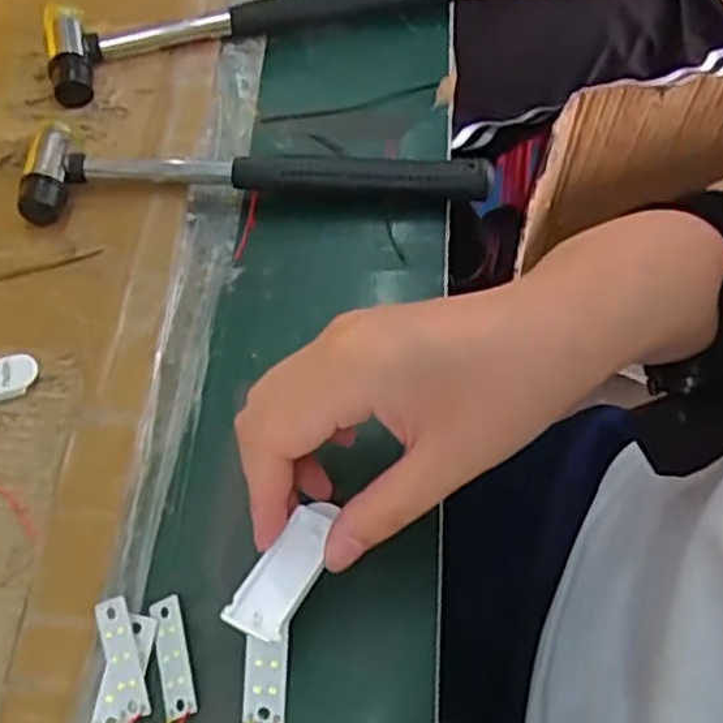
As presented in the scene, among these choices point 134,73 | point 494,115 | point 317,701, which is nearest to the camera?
point 317,701

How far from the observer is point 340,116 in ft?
1.493

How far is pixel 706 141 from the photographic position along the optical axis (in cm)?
83.9

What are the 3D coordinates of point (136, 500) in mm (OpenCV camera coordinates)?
(-99, 61, 348)

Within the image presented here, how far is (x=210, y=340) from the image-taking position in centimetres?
39.1

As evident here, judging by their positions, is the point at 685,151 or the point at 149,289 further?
the point at 685,151

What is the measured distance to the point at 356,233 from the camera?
421 mm

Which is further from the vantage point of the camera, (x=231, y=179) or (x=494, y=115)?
(x=494, y=115)

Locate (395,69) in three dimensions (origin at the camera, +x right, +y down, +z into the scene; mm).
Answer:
(18, -163, 468)

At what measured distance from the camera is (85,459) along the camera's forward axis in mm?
355

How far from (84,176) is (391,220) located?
0.526ft

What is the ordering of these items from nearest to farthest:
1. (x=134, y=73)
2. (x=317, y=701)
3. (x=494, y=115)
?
(x=317, y=701) < (x=134, y=73) < (x=494, y=115)

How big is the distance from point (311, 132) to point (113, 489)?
222 mm

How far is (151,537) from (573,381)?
18.7 centimetres

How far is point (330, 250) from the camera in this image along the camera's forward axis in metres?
0.417

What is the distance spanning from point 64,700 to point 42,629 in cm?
2.9

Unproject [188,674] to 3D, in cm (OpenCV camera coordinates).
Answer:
(-6.7, 12.2, 30.6)

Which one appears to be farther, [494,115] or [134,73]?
[494,115]

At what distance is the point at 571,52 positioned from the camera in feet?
2.436

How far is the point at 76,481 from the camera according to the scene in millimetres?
349

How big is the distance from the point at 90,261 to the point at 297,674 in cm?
23.1

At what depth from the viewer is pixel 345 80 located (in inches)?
18.29

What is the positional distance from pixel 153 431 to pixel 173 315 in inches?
2.45
